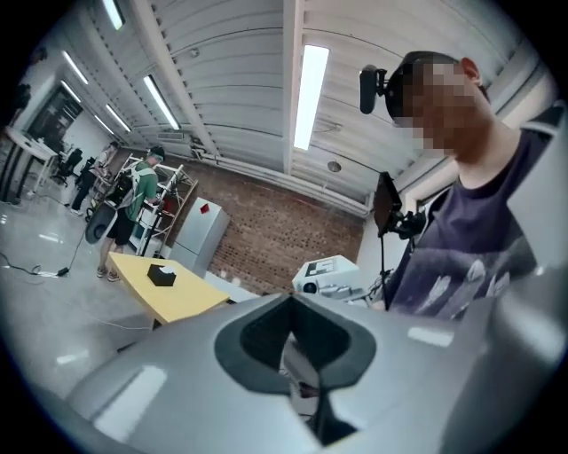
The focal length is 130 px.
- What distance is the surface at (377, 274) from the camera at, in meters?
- Around 1.68 metres
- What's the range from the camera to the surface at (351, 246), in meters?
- Around 2.49 metres
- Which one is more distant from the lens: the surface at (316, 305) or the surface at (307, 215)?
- The surface at (307, 215)
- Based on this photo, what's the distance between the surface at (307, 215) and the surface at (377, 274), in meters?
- Around 1.60 metres
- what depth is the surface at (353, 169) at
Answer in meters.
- Around 2.03 metres
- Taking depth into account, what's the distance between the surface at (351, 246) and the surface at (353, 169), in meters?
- Around 1.43 metres
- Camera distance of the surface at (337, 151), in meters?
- Around 1.82 metres
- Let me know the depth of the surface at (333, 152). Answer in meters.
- Around 1.88 metres
